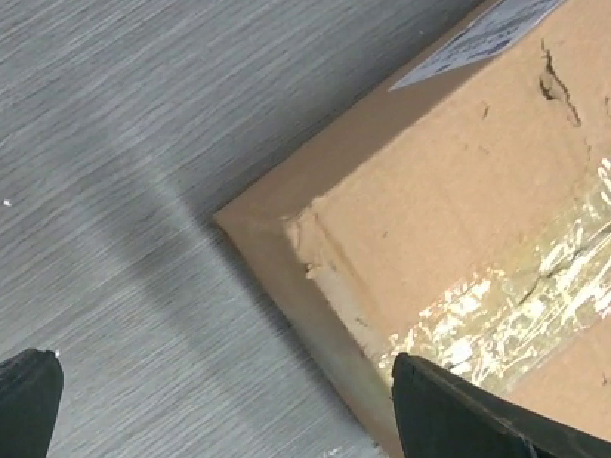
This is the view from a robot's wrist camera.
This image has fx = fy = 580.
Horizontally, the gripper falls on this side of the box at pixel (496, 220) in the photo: left
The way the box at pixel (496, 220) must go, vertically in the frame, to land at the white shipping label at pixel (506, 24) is up.
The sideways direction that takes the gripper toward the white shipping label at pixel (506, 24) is right.
